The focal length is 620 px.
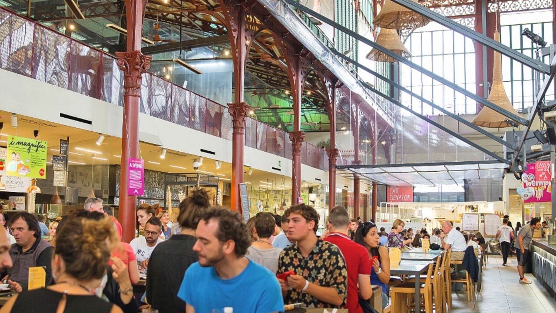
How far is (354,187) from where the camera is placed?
30.1 m

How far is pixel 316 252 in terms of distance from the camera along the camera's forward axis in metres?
4.14

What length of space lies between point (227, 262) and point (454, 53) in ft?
127

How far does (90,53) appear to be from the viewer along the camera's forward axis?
37.8ft

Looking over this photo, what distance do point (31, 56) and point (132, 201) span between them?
3.00 metres

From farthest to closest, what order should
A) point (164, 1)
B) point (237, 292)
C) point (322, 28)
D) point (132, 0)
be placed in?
point (322, 28) → point (164, 1) → point (132, 0) → point (237, 292)

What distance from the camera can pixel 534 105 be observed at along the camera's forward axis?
1203 centimetres

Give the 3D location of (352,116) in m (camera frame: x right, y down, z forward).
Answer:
(3.24, -1.76, 27.03)

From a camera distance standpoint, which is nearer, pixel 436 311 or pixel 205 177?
pixel 436 311

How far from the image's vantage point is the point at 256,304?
2842 millimetres

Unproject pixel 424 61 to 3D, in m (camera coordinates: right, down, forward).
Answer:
(9.44, -6.10, 39.91)

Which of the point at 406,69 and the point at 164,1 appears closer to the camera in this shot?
the point at 164,1

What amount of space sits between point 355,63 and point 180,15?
7.32 m

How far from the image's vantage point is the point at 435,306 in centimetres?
881

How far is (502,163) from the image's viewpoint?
22.0m

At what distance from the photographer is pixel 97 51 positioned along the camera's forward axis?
1173cm

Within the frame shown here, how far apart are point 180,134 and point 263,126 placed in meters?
5.45

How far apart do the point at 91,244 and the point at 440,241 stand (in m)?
15.6

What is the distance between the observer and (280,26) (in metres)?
18.1

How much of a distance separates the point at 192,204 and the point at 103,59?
8.80 meters

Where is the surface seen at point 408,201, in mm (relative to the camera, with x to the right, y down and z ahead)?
(6807, 2322, 32219)

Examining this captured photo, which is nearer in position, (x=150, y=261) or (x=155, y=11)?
(x=150, y=261)

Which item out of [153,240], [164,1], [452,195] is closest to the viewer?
[153,240]
